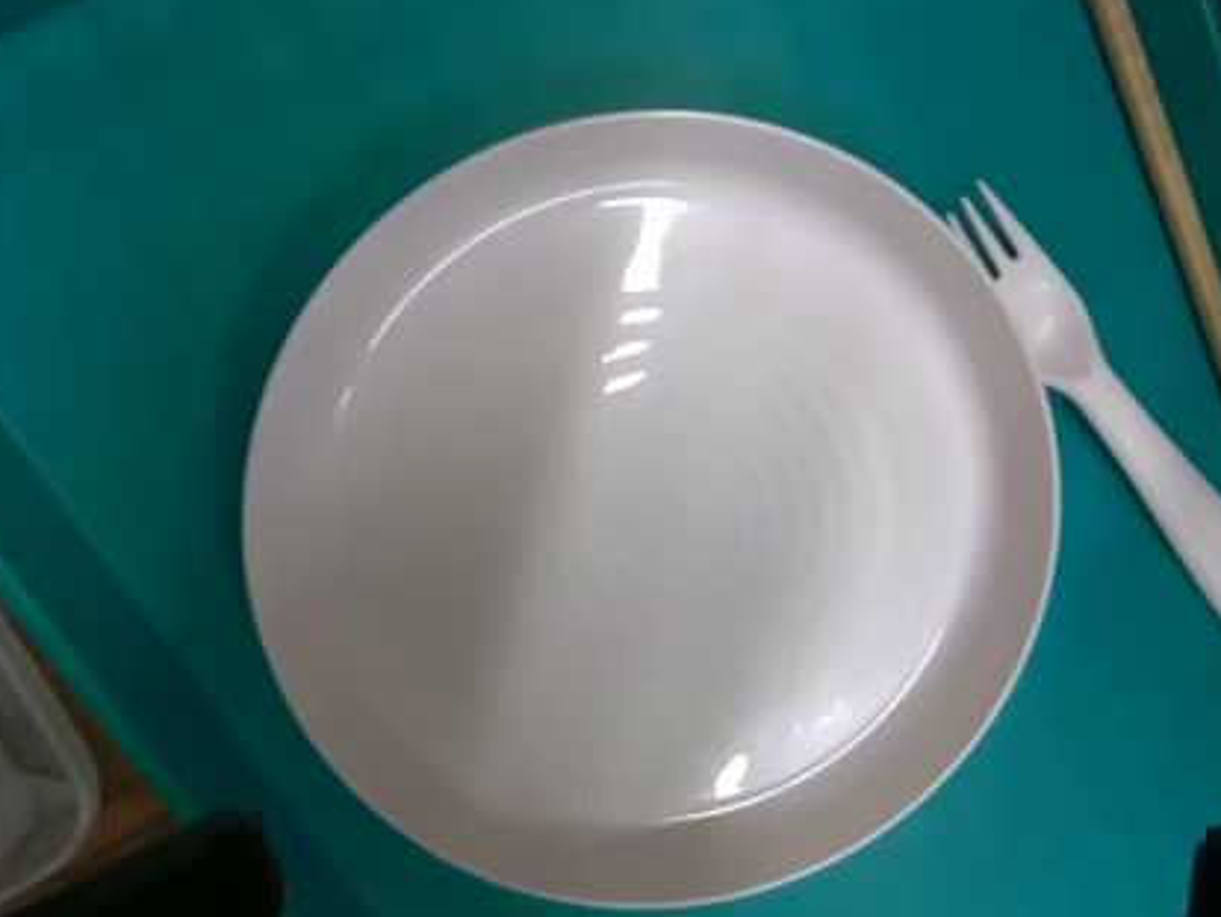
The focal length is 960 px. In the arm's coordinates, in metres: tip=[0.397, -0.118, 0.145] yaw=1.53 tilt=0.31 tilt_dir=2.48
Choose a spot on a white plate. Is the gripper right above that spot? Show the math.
White plate: pixel (653, 520)
Where the gripper would land: (624, 535)
Gap right in the picture: about 0.007 m
Gap up in the picture: about 0.004 m
Picture right, in the arm's axes = (cos(yaw), sin(yaw)) = (cos(1.53), sin(1.53)) = (0.041, 0.999)
Picture up, in the arm's axes = (-sin(yaw), cos(yaw)) = (-0.999, 0.041)
Move = gap right * picture right + gap up * picture up = 0.007 * (0.041, 0.999) + 0.004 * (-0.999, 0.041) = (-0.004, 0.007) m
New position = tip + move = (0.397, -0.118) + (-0.004, 0.007) = (0.393, -0.111) m
Length of the move = sqrt((-0.004)^2 + 0.007^2) = 0.008 m
Lined up (within 0.02 m)? 0.008 < 0.02, so yes
